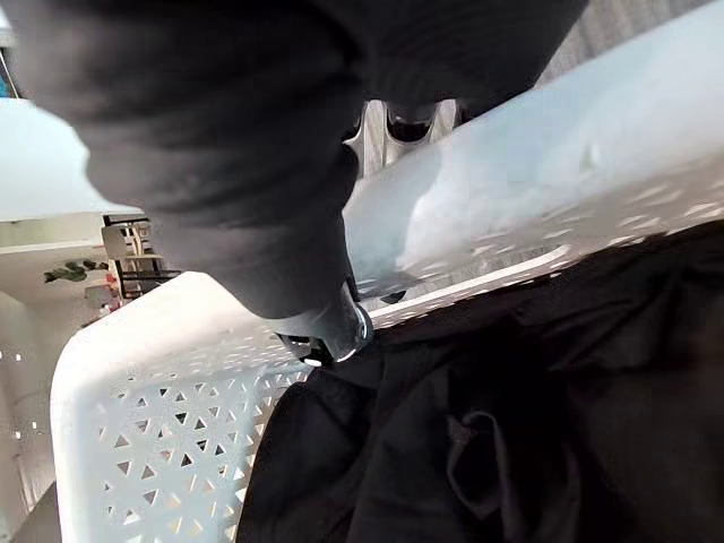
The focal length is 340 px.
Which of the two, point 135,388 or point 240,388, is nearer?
point 135,388

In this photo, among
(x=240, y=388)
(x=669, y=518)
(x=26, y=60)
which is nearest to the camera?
(x=26, y=60)

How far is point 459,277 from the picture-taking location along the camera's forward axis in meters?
0.129

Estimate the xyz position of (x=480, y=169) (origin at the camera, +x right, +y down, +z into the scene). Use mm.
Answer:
(28, -25, 75)

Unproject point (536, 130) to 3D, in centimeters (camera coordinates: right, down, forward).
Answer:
(3.7, -3.1, 6.9)

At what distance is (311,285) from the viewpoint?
75mm

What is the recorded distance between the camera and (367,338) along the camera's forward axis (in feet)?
0.359

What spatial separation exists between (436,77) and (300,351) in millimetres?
76

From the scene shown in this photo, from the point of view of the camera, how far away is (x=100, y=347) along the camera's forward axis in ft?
0.469

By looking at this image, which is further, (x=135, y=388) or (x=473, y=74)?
(x=135, y=388)

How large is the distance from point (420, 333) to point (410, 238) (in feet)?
0.369

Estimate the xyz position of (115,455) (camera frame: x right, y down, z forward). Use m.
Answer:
(-0.120, 0.087, 0.173)

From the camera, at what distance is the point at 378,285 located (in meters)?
0.107

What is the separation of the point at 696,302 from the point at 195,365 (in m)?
0.221

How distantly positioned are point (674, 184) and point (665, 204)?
20mm

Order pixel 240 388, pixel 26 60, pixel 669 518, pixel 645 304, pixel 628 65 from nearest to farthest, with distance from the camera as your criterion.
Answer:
1. pixel 26 60
2. pixel 628 65
3. pixel 669 518
4. pixel 645 304
5. pixel 240 388

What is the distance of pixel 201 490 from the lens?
20.6 cm

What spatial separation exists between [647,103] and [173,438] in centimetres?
24.2

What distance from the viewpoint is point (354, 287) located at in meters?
0.089

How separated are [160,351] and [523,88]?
0.457 ft

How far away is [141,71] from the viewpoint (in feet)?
0.126

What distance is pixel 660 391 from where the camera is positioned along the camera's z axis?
12.9cm

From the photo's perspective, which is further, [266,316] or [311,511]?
[311,511]
